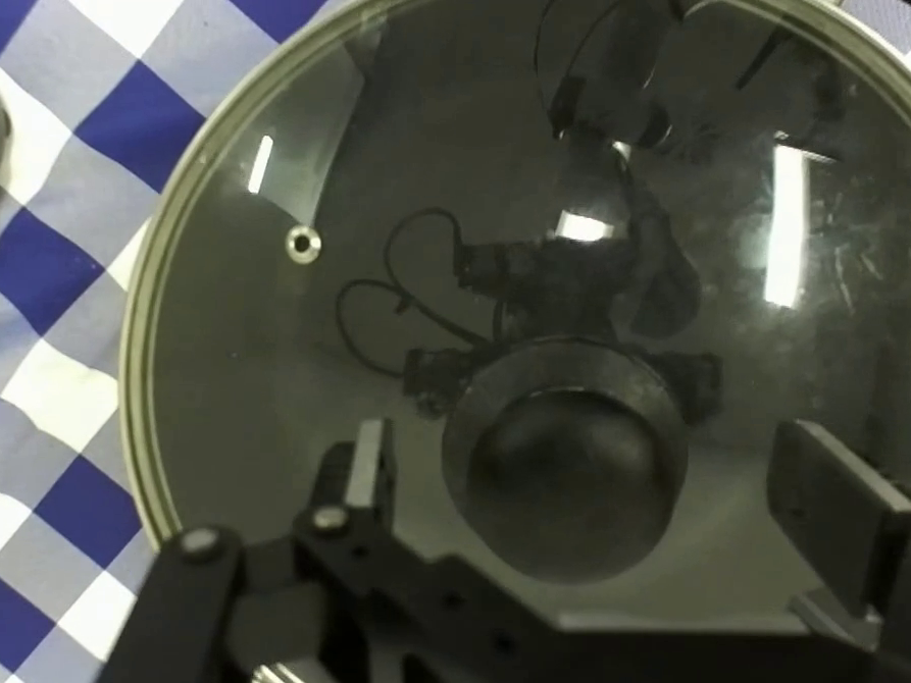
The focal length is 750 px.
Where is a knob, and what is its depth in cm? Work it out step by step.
Location: (571, 479)
Endpoints: (524, 573), (600, 343)
Size in the image = √((600 - 524)² + (573 - 343)²) = 242 px
True size ≈ 5.6 cm
Distance = focal length · true size / size in the image = 750 · 5.6 / 242 = 17.4 cm
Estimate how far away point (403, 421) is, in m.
0.211
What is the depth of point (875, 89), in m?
0.181
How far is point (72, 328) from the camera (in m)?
0.326
